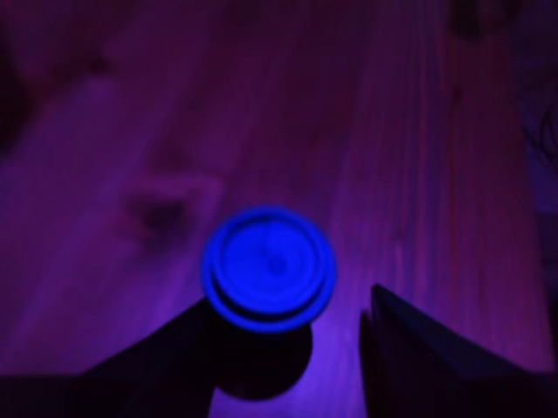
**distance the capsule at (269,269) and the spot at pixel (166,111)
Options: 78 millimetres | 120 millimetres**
120 millimetres

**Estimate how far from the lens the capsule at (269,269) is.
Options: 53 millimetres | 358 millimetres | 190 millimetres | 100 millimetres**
100 millimetres

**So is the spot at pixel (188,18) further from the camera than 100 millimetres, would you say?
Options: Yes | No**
Yes

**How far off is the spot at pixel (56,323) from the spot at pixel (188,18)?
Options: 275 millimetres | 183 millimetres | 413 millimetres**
183 millimetres

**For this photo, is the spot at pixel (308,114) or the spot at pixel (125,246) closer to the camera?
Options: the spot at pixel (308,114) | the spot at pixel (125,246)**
the spot at pixel (125,246)

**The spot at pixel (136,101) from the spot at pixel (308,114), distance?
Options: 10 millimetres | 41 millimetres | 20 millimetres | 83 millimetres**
83 millimetres

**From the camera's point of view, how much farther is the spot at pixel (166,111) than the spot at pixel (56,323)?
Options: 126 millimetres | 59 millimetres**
59 millimetres

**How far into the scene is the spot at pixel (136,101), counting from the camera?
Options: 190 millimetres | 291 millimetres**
190 millimetres

